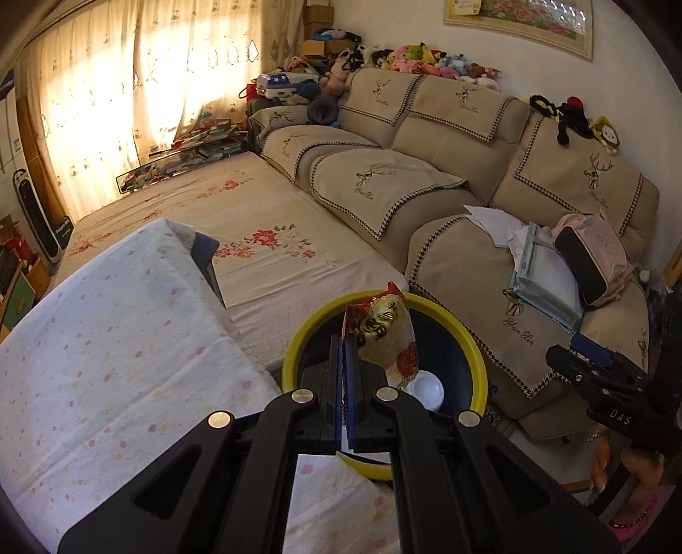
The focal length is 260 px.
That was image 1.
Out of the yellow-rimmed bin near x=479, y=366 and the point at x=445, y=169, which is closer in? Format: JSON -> {"answer": "yellow-rimmed bin near x=479, y=366"}
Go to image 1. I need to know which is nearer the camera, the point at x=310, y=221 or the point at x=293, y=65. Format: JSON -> {"answer": "point at x=310, y=221"}
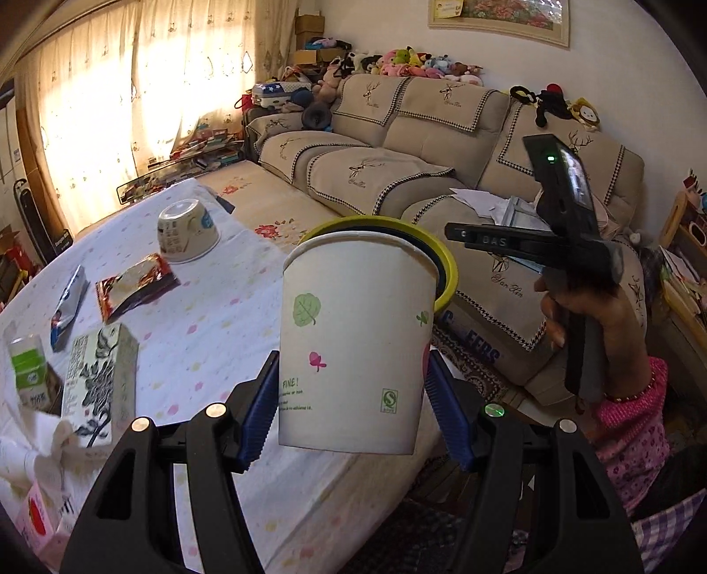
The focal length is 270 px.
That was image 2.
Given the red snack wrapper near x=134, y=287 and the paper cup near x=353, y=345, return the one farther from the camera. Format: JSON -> {"answer": "red snack wrapper"}
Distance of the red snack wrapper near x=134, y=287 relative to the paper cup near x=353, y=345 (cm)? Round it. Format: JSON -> {"answer_cm": 31}
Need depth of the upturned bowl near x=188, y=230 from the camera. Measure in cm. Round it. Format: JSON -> {"answer_cm": 29}
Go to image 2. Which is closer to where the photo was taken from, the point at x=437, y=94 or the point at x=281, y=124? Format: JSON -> {"answer": "point at x=437, y=94"}
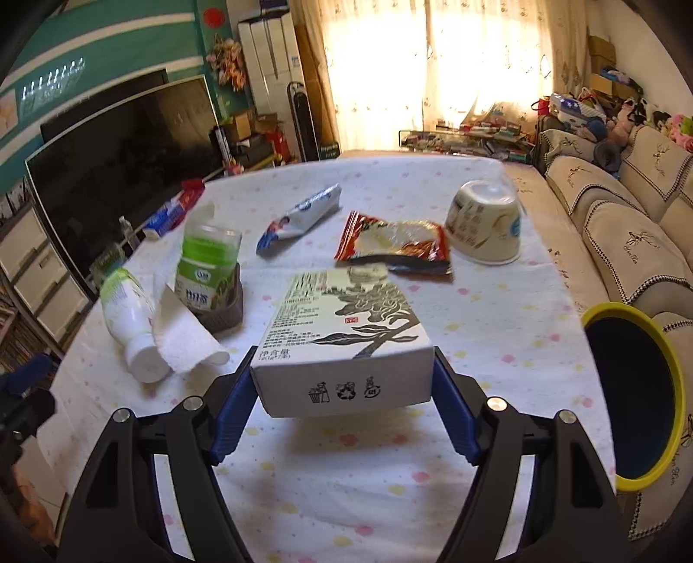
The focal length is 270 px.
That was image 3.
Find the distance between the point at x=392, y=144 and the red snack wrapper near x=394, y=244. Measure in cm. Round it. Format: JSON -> {"answer_cm": 267}
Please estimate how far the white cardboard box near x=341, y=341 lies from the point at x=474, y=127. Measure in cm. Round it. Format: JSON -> {"answer_cm": 261}
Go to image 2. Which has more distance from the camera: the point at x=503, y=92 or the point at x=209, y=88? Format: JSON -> {"answer": "point at x=209, y=88"}
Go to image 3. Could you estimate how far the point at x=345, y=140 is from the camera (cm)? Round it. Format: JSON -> {"answer_cm": 259}
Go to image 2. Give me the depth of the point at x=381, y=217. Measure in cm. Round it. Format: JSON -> {"answer_cm": 47}
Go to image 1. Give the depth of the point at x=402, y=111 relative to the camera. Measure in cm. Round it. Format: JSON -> {"answer_cm": 135}
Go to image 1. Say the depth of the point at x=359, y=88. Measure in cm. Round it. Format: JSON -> {"answer_cm": 153}
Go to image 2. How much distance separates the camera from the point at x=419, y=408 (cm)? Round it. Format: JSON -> {"answer_cm": 9}
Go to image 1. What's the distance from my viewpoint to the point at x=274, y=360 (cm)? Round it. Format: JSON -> {"answer_cm": 75}
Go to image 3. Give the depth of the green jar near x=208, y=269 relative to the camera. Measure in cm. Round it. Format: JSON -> {"answer_cm": 19}
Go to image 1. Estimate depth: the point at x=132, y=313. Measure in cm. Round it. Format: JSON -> {"answer_cm": 23}
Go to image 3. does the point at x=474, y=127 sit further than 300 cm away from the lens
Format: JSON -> {"answer": false}
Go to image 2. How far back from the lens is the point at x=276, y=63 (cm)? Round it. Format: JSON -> {"answer_cm": 197}
